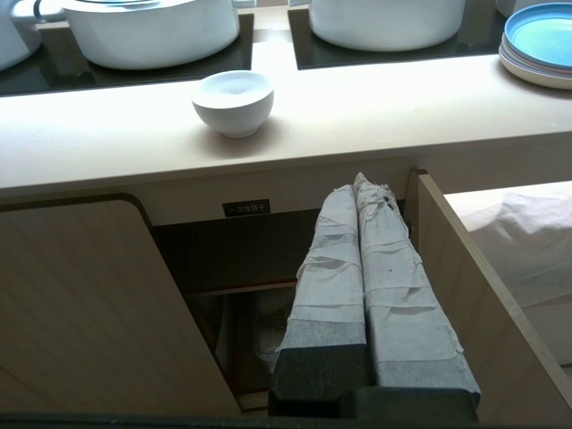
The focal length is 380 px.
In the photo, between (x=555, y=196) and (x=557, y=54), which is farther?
(x=555, y=196)

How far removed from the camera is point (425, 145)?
0.51m

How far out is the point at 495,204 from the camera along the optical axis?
0.82m

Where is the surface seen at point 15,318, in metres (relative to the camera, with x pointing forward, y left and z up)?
(0.722, 0.475, -0.184)

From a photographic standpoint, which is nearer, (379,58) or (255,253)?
(379,58)

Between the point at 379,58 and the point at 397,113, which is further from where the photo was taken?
the point at 379,58

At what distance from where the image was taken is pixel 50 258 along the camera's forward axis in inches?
24.27

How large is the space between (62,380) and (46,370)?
5.9 centimetres

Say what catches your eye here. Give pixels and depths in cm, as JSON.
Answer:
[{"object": "open cabinet", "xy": [252, 262], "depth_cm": 95.5}]

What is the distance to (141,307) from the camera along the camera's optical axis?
2.357ft

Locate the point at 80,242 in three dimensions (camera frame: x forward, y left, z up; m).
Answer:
(0.594, 0.300, -0.042)

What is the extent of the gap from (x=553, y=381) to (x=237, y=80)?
1.745 ft

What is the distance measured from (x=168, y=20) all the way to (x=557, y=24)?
2.311ft

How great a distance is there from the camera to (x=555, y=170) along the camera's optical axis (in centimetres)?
54.4

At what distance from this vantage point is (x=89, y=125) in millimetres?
622

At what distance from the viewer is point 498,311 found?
377mm

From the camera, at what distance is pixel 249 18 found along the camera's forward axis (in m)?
0.92

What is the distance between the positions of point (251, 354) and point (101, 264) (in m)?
0.70
